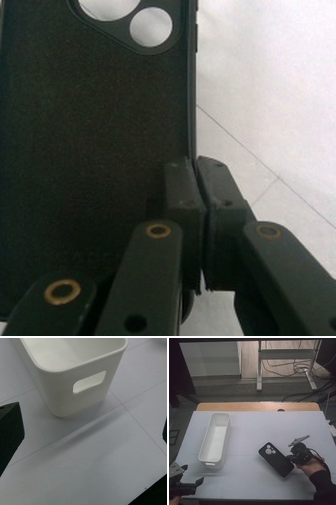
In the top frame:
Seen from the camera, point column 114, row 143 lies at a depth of 145 millimeters.
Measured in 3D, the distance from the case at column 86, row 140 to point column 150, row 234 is 87 millimeters.
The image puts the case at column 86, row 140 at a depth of 146 millimeters.
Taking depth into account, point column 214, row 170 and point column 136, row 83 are 74 millimeters apart.
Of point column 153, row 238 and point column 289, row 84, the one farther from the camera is point column 289, row 84.
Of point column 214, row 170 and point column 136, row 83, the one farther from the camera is point column 136, row 83.
